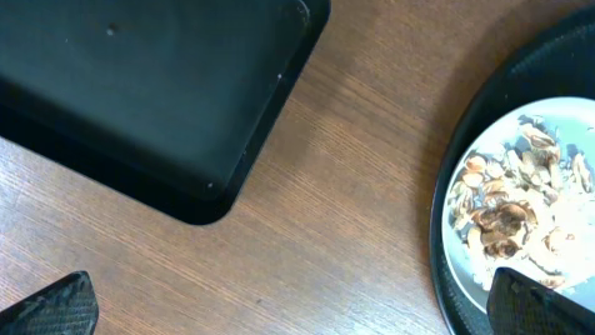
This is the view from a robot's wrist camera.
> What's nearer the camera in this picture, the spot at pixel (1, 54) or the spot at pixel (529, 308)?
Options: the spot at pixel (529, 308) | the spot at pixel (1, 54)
the spot at pixel (529, 308)
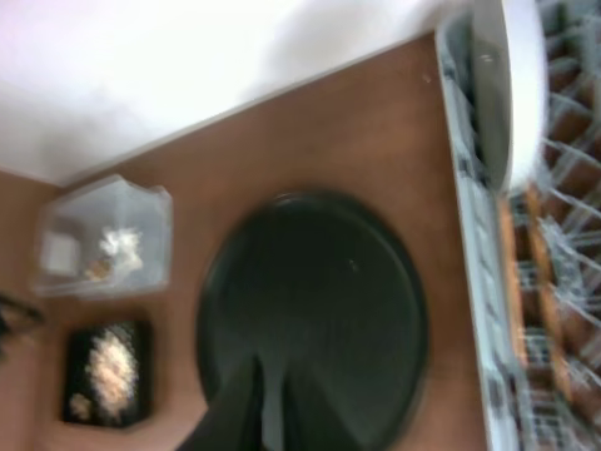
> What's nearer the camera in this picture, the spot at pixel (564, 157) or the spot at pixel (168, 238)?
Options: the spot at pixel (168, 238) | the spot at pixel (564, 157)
the spot at pixel (564, 157)
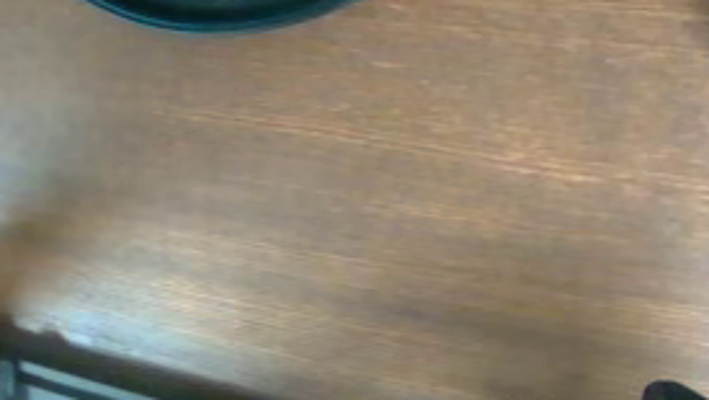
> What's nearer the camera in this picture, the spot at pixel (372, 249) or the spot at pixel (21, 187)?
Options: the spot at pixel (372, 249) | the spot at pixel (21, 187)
the spot at pixel (372, 249)
